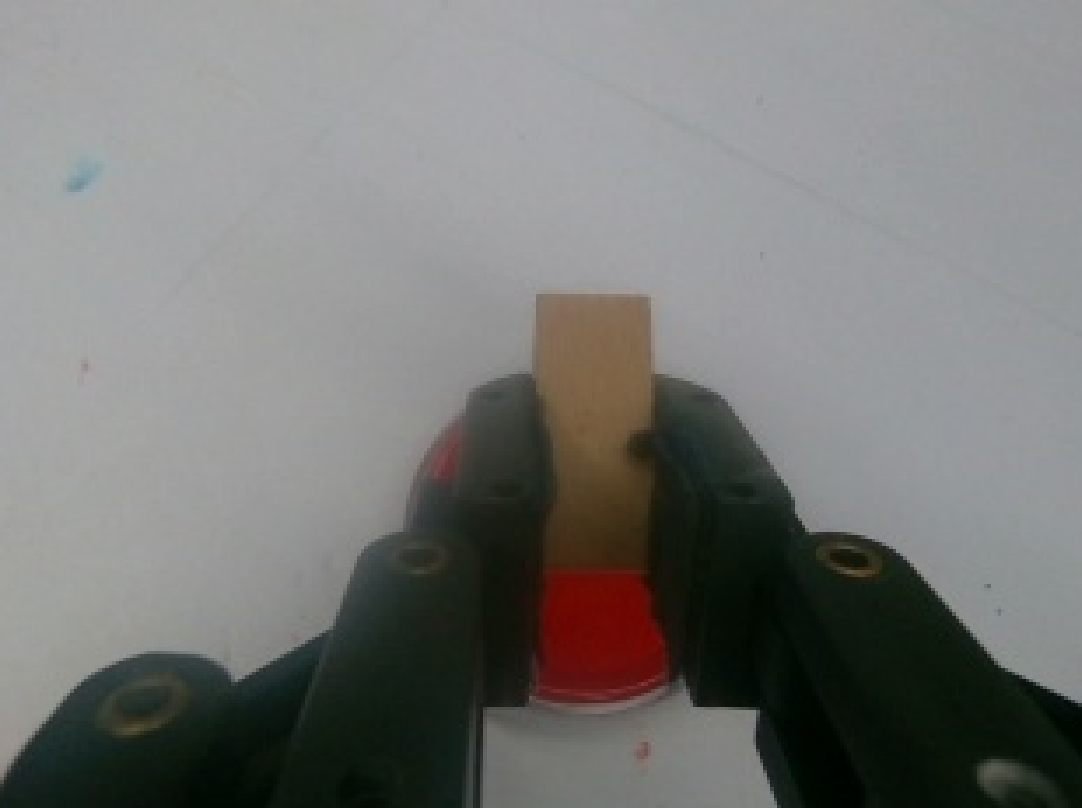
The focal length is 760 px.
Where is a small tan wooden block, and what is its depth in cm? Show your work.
Position in the image: (593, 327)
Endpoints: (590, 297), (600, 569)
Size in pixels = √((600 - 590)² + (569 - 297)²) = 272 px
Actual size ≈ 3.7 cm
Distance from the camera = focal length · actual size / size in pixels = 760 · 3.7 / 272 = 10.3 cm
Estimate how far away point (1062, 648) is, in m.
0.19
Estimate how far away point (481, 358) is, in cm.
20.5
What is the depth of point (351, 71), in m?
0.24
